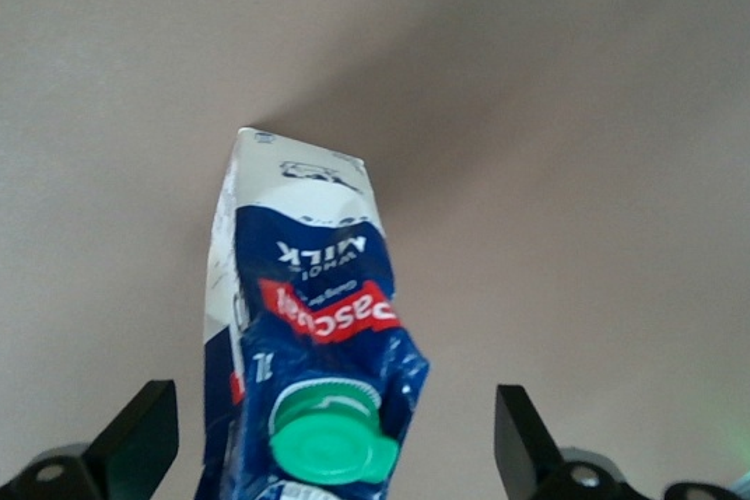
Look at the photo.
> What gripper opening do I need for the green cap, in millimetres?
31mm
